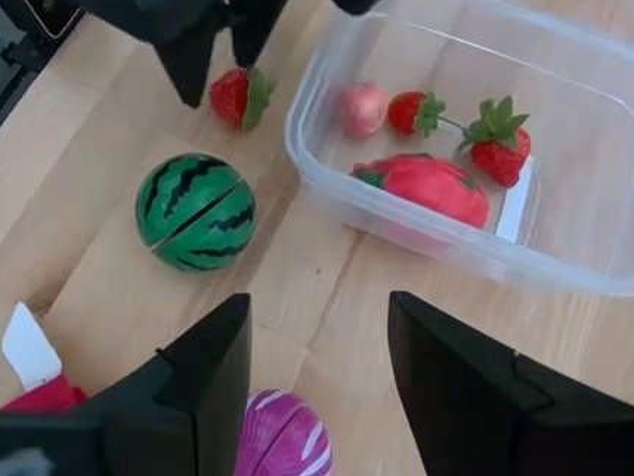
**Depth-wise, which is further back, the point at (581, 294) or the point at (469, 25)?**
the point at (581, 294)

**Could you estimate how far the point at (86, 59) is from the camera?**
I'd estimate 29.7 centimetres.

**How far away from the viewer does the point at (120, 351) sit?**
I'd say 25.5 centimetres.

